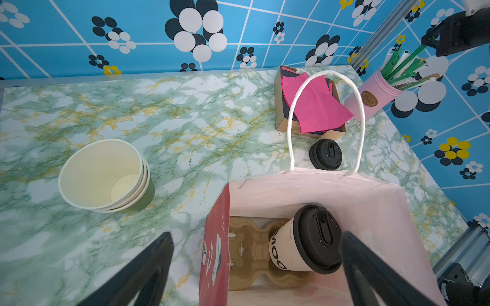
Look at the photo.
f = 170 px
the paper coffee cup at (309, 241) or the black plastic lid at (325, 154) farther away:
The black plastic lid.
